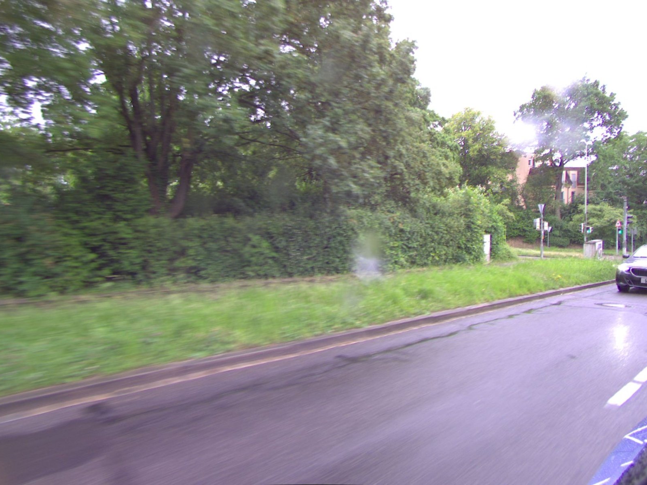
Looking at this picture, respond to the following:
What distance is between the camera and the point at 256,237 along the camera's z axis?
415 inches

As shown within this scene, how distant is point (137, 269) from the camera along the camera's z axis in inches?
344

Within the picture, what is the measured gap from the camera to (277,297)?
6.78 meters

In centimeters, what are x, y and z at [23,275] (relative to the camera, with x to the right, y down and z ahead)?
(-514, 55, 679)

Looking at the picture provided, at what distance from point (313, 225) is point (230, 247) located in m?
2.89

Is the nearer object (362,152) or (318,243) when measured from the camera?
(362,152)

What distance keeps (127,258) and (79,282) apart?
997 millimetres

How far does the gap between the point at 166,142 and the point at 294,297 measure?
7.33 metres

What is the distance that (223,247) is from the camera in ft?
32.8

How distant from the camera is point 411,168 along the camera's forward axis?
17.2m

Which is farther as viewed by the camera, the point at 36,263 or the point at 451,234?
the point at 451,234

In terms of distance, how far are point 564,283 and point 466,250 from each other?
625 cm

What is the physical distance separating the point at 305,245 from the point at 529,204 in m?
54.3

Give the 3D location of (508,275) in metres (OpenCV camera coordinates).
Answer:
(4.96, 0.86, 10.89)

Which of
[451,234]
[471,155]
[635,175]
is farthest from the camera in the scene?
[635,175]

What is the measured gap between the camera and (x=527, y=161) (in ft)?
214

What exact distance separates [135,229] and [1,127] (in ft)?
17.1

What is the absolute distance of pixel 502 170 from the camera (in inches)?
2108

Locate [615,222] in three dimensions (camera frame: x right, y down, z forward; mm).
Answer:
(32667, -2201, 45621)

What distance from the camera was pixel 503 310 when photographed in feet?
28.3

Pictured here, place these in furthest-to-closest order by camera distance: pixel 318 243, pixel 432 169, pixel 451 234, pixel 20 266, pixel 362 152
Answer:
pixel 451 234 → pixel 432 169 → pixel 318 243 → pixel 362 152 → pixel 20 266

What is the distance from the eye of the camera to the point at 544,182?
58404mm

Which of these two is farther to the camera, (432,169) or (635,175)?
(635,175)
